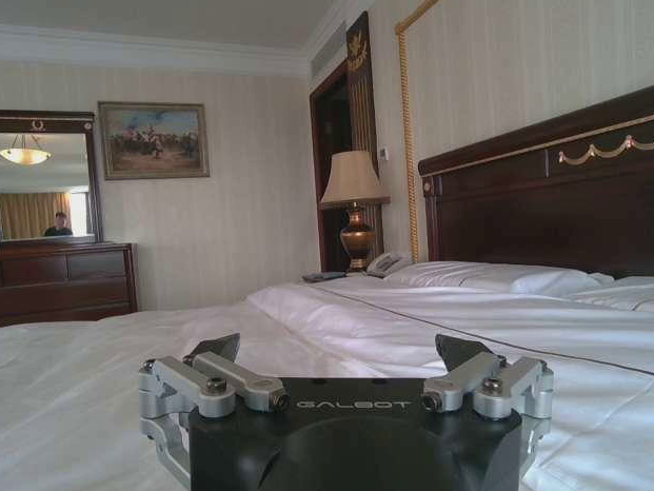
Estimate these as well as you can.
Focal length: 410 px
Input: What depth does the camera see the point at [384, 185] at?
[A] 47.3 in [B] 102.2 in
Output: [B] 102.2 in
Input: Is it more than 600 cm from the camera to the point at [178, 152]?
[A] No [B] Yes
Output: [A] No
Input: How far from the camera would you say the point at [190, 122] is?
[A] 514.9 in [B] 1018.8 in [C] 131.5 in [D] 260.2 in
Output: [C] 131.5 in
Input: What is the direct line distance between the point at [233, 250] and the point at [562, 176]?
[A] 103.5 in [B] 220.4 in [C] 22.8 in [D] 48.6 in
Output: [A] 103.5 in
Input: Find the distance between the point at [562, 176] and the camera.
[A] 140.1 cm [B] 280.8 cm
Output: [A] 140.1 cm
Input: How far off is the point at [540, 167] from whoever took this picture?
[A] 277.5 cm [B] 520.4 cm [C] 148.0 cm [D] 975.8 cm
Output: [C] 148.0 cm
